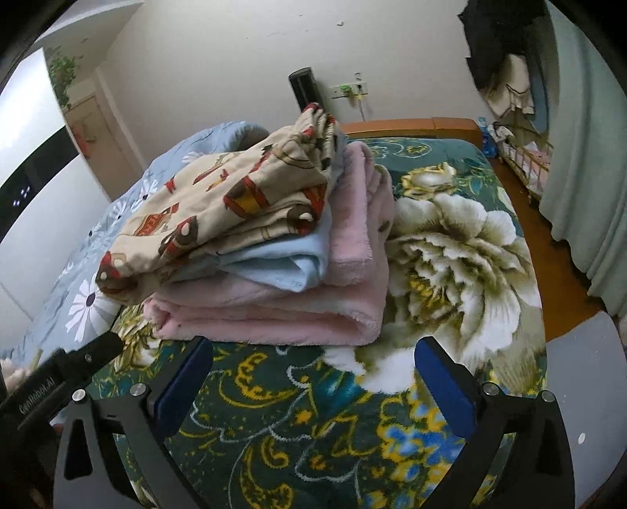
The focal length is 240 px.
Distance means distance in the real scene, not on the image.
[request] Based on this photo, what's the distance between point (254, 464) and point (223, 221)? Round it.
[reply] 19 cm
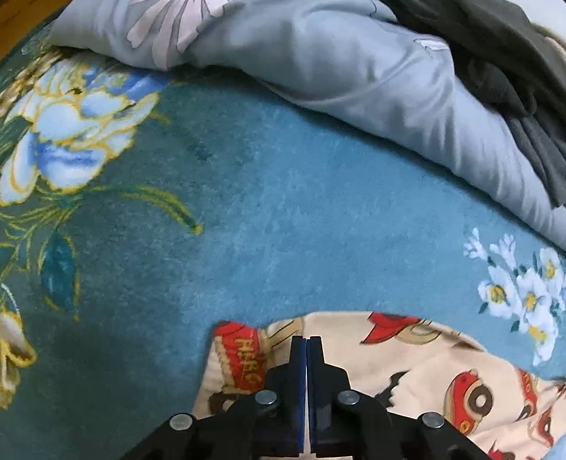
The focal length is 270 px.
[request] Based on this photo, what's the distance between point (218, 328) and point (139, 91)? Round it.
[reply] 19 cm
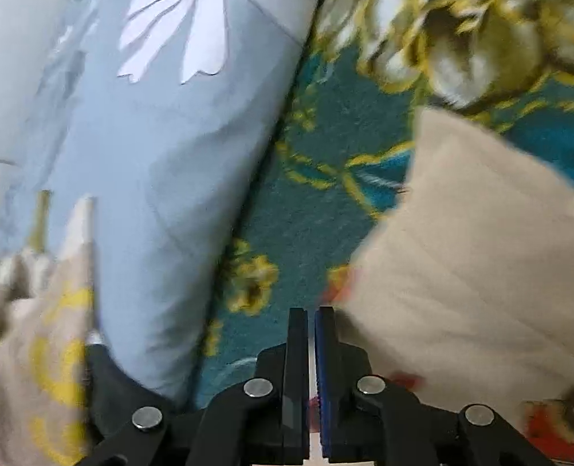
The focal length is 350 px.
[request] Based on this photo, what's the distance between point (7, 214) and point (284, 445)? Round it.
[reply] 128 cm
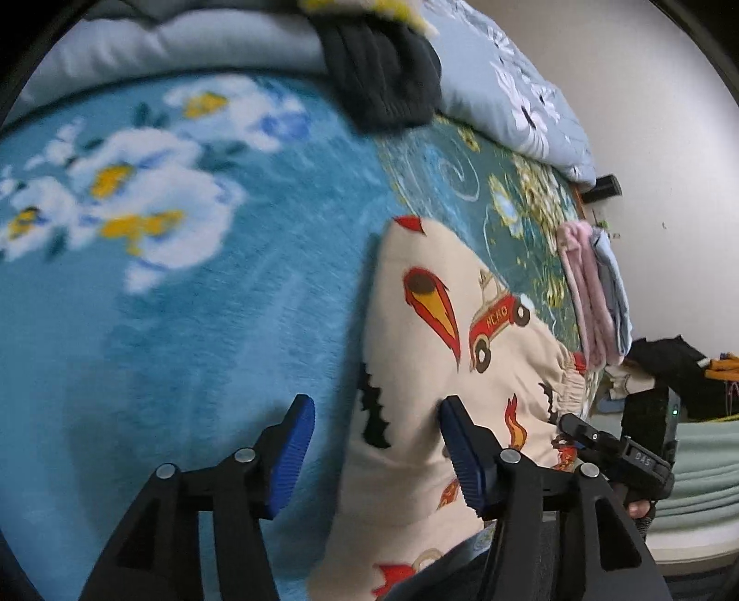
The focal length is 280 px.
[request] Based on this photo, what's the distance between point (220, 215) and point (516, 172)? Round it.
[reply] 44 cm
